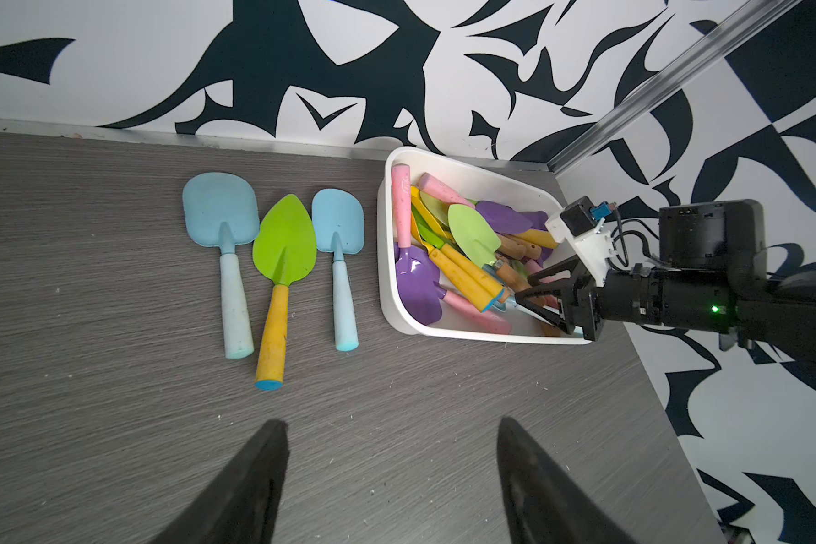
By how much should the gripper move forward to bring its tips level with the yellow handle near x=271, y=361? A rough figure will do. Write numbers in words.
Sixteen centimetres
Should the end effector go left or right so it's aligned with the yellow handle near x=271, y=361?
Left
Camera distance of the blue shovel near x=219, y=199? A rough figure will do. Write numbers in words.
Thirty-five centimetres
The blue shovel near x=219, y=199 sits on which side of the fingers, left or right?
Left
